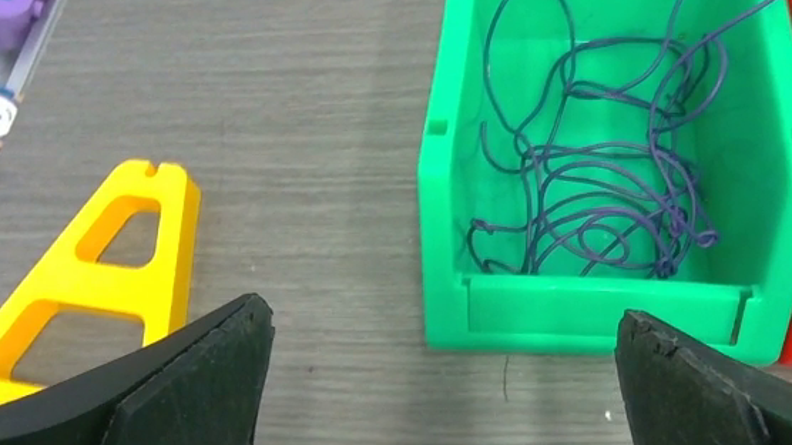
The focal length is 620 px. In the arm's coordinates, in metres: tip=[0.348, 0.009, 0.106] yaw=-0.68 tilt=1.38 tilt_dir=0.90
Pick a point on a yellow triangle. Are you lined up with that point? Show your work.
Yellow triangle: at (71, 283)
Where the gripper would land if it went straight down: (466, 419)
Gap right in the image ≈ -0.161 m
Gap up in the image ≈ 0.054 m
Image right, in the arm's axes = (cos(yaw), sin(yaw)) = (cos(-0.68), sin(-0.68)) = (0.778, -0.629)
Image up, in the arm's axes = (-sin(yaw), cos(yaw)) = (0.629, 0.778)
Move = gap right · image right + gap up · image up = -0.161 · (0.778, -0.629) + 0.054 · (0.629, 0.778) = (-0.091, 0.143) m
New position = tip + move = (0.348, 0.009) + (-0.091, 0.143) = (0.257, 0.152) m
Length of the move = √((-0.091)² + 0.143²) = 0.169 m
Lined up (within 0.02 m)? 0.169 ≥ 0.02, so no
